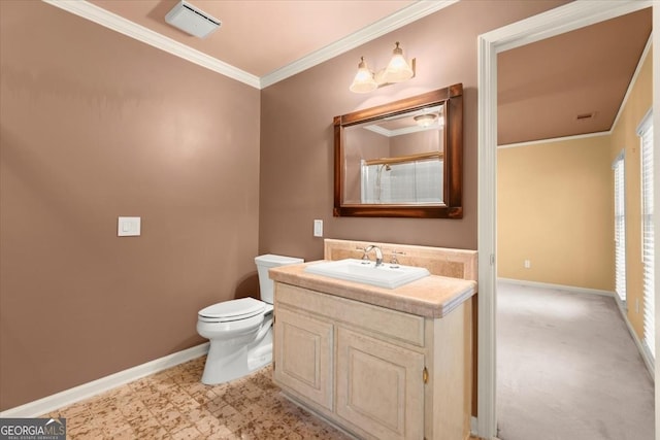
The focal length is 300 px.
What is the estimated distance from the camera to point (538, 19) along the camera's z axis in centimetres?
148

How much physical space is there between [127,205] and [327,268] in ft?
4.88

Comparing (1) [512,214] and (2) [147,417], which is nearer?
(2) [147,417]

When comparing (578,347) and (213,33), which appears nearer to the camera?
(213,33)

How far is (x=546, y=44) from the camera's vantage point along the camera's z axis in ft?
7.41

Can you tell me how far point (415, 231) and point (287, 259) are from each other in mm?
1160

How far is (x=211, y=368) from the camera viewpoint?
6.89ft

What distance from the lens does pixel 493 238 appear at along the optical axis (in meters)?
1.62

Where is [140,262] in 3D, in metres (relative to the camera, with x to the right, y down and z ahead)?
(-1.37, 0.31, 2.18)

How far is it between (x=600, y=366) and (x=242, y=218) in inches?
125

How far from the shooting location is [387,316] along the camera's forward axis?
1.34 m

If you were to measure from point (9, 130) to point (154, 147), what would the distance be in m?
0.73

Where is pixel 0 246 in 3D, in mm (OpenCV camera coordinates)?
(-1803, 147, 1651)

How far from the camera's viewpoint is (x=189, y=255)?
244 centimetres

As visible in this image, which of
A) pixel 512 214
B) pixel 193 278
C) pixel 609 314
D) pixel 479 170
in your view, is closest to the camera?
pixel 479 170

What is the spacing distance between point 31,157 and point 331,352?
2.03 metres

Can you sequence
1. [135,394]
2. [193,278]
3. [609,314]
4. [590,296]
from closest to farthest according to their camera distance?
[135,394], [193,278], [609,314], [590,296]

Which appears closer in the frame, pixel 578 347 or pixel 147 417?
pixel 147 417

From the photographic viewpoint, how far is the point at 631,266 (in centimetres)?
319

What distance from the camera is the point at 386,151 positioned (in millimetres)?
2084

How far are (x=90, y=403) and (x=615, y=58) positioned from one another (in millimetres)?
4565

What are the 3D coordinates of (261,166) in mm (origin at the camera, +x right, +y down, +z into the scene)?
(-660, -516, 2906)

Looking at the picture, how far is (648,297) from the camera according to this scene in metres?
2.48
